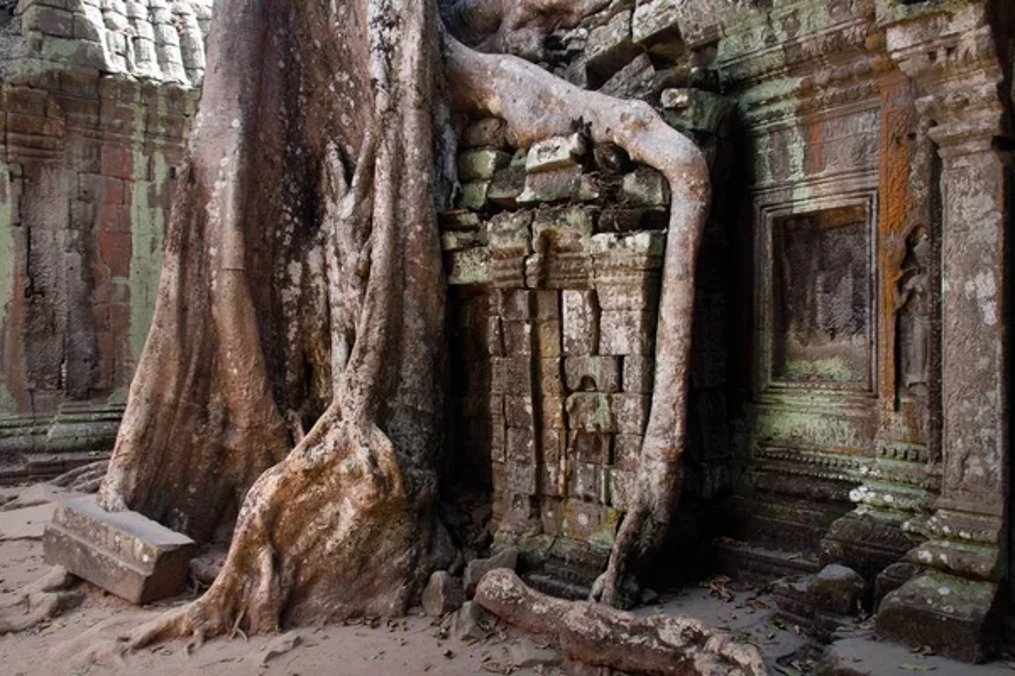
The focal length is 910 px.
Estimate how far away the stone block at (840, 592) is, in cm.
417.2
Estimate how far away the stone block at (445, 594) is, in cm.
501.6
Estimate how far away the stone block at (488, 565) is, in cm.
510.5
